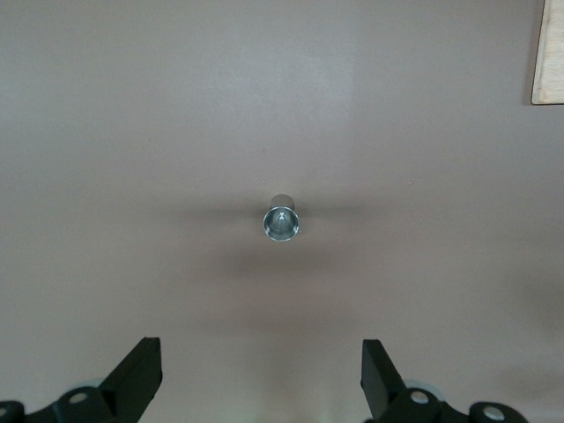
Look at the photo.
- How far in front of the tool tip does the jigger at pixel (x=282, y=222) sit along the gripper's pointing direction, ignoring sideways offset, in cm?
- 31.0cm more.
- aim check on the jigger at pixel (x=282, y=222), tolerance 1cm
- no
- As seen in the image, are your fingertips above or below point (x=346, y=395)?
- In the image, the fingertips are above point (x=346, y=395).
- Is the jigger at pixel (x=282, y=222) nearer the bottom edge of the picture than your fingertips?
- No.
